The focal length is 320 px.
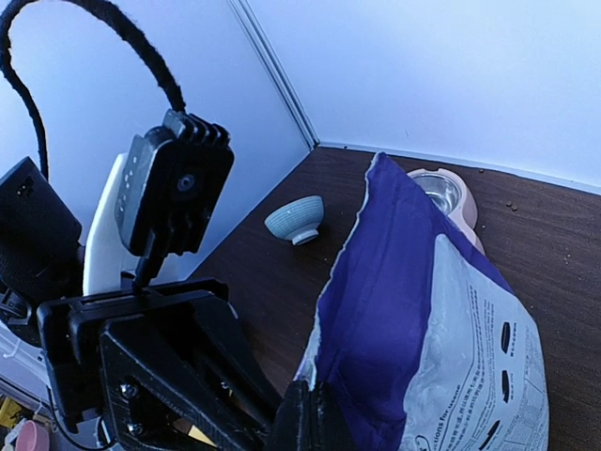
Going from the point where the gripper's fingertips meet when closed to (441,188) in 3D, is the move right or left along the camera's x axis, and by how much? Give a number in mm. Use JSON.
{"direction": "right", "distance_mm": 222}

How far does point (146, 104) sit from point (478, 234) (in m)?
0.662

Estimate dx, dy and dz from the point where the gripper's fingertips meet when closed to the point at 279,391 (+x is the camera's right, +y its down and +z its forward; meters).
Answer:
(-0.038, 0.177, 0.305)

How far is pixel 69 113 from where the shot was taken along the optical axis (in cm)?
46.9

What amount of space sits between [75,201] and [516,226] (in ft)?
2.585

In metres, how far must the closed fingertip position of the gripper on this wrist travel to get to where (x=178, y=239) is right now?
0.076

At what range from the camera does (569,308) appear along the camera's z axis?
292 mm

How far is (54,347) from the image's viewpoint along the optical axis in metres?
0.093

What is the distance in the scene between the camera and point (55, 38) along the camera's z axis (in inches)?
15.83

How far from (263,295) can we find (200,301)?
1.367 ft

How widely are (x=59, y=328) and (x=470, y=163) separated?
25.10 inches

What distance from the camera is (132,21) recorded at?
498 millimetres

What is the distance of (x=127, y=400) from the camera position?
0.305 feet

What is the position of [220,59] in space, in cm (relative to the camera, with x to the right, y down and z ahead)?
(-19.9, -38.2, 66.0)

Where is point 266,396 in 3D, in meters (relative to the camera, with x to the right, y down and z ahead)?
(-0.014, 0.063, 0.103)

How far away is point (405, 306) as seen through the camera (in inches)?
4.70

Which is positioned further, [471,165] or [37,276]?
[471,165]

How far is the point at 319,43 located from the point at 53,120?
1.857ft

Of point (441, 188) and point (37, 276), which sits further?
point (441, 188)

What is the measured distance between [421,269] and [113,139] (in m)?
0.631

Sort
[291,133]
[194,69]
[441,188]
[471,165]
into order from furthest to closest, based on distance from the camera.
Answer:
[291,133]
[194,69]
[471,165]
[441,188]

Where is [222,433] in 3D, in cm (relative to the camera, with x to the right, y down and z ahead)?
(-2.6, 6.5, 8.1)

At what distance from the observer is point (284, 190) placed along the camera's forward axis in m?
0.753

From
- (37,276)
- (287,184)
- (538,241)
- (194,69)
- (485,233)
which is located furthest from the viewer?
(287,184)

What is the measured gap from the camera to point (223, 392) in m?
0.129

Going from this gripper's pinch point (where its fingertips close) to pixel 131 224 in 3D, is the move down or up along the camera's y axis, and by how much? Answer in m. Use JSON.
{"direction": "up", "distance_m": 0.054}
